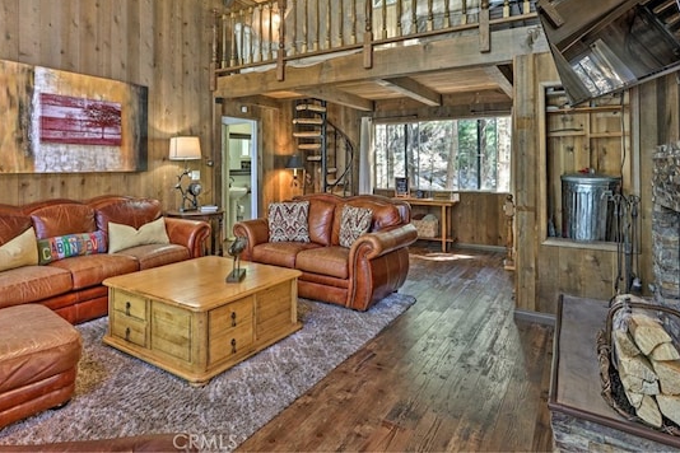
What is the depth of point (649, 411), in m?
1.520
